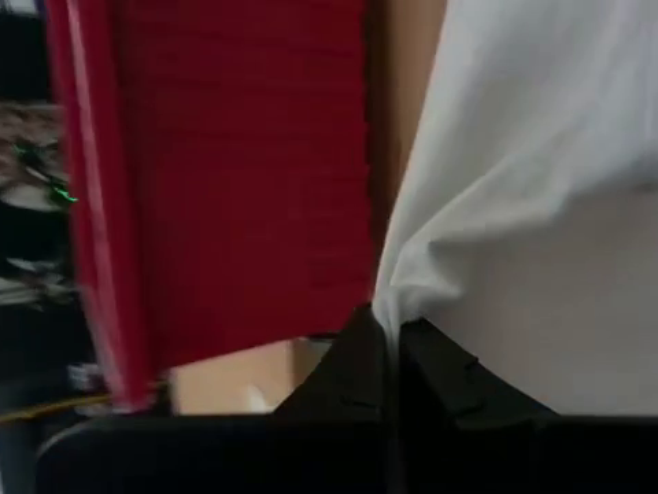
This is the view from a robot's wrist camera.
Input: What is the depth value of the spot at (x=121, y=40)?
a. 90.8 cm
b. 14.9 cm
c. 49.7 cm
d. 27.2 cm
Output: d
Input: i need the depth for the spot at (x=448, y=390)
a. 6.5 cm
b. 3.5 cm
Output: a
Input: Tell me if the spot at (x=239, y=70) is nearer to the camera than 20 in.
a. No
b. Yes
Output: b
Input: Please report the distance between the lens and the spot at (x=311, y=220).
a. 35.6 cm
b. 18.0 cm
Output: a
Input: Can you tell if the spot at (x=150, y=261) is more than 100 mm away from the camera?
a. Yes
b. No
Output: a
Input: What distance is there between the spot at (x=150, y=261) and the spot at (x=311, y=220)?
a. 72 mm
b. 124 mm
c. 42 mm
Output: b
